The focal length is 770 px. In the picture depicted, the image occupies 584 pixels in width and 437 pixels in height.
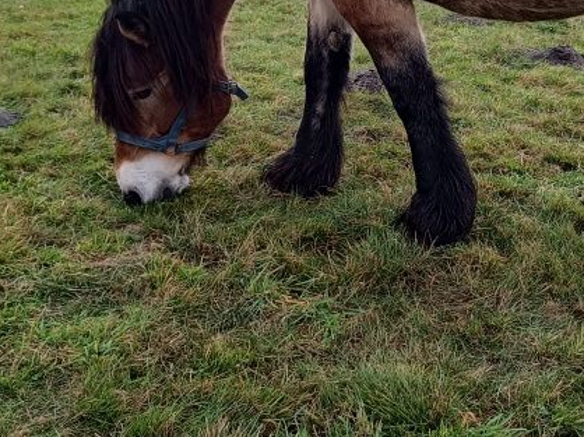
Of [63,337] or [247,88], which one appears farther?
[247,88]

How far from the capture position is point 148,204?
379cm

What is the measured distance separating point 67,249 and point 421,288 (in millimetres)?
1521

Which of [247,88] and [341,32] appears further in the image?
[247,88]

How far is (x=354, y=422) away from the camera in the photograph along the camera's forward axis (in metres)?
2.38

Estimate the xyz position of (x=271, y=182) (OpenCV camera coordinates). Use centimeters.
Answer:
(-10, -20, 400)

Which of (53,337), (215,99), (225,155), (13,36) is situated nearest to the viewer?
(53,337)

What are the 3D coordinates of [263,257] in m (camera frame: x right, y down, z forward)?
(-0.11, 0.16, 3.32)

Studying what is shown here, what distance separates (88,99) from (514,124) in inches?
110

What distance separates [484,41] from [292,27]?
187 centimetres

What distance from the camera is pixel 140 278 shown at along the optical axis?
3198 mm

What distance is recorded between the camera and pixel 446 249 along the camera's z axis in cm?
333

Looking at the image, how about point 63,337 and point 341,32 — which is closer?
point 63,337

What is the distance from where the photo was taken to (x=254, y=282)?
124 inches

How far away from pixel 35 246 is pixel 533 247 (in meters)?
2.14

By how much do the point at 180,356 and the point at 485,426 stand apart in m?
1.04

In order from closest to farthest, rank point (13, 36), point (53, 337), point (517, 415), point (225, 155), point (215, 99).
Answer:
point (517, 415) < point (53, 337) < point (215, 99) < point (225, 155) < point (13, 36)

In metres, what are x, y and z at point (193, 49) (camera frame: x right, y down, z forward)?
(-0.44, -0.77, 3.46)

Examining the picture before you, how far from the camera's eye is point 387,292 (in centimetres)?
309

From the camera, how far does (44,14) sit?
740 centimetres

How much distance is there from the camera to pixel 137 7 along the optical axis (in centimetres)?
341

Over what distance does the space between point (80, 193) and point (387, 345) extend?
75.8 inches

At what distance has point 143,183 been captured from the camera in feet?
12.2
